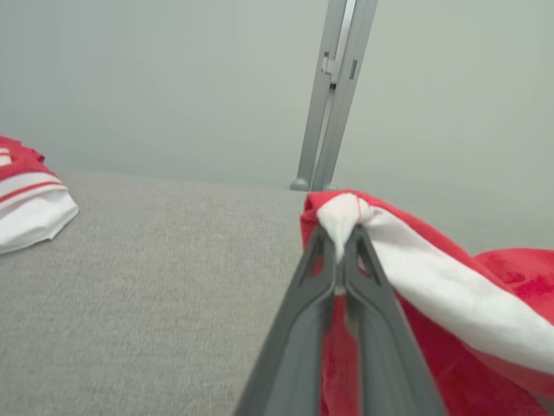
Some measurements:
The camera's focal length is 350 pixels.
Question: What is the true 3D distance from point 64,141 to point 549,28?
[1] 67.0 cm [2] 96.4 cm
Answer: 2

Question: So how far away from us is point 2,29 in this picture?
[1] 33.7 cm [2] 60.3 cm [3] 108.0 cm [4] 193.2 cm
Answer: 2

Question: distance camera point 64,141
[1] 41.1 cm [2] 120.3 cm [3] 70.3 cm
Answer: 3

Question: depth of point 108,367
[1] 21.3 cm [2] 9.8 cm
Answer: 1

